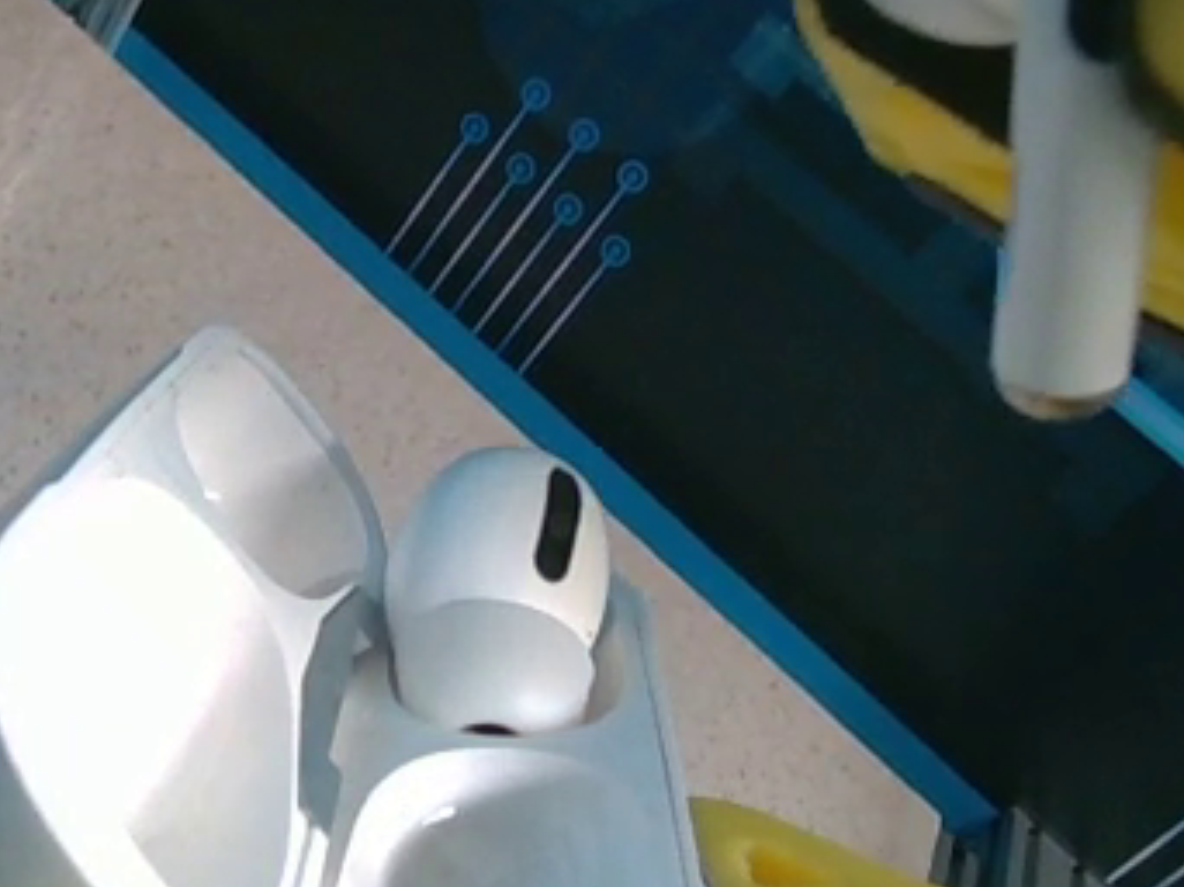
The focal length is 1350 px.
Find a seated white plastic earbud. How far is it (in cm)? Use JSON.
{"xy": [500, 566], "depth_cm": 8.5}
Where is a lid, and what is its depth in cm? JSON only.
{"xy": [174, 601], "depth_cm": 7.1}
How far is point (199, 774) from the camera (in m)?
0.063
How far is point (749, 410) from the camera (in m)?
0.753
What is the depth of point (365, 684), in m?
0.084
